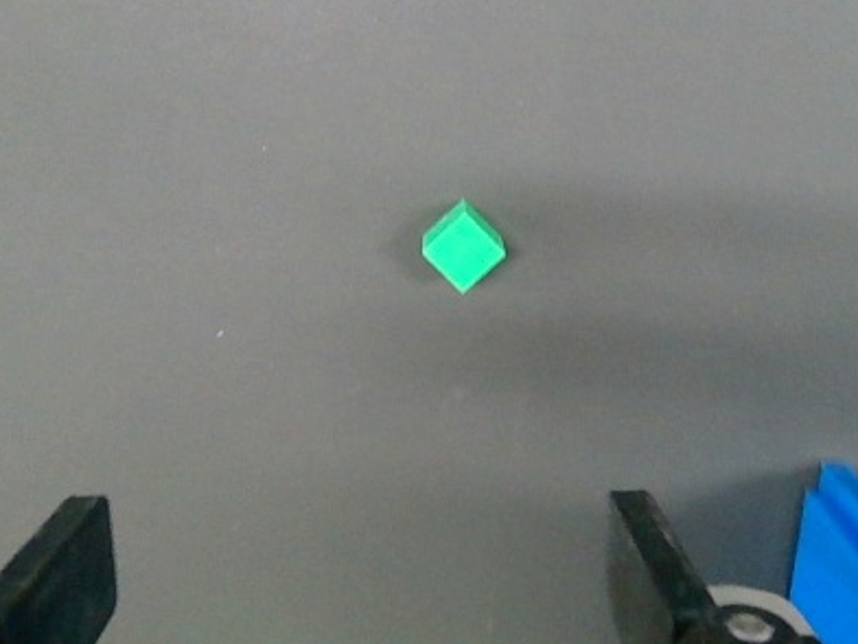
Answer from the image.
Q: Looking at this frame, how far are the fingertips from the green cube @ column 465, row 246, in centimeters?
A: ~33.9 cm.
